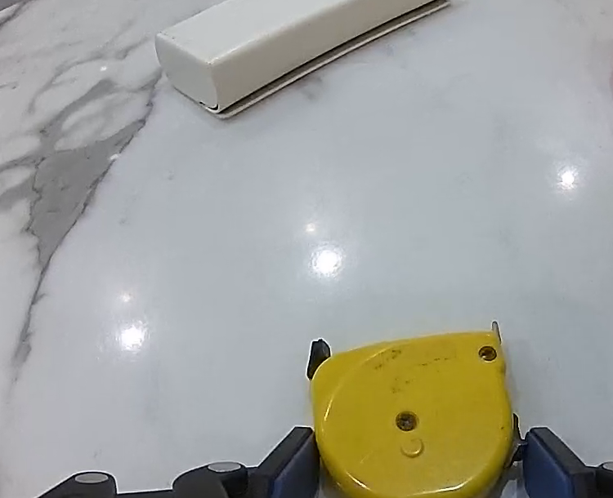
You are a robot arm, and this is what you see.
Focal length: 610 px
I need the actual distance from pixel (464, 86) to pixel (117, 260), not the on-screen one. (in meters)
0.174 m
Depth of pixel (151, 297) from the viewer (meters)?
0.218 m
So how far is pixel (109, 357) from pixel (607, 126) (meters)?
0.227 m
Are the camera and pixel (117, 260) separated by more than 0.13 m?
Yes
Pixel (109, 357) and pixel (464, 86): how much farther off is the second one (meters)?
0.072 m
Please tell me the depth of pixel (9, 233) as seen from the camera. (in meters)
0.257 m
So how far away from us is pixel (607, 126) in this picture (meters)?
0.247 m
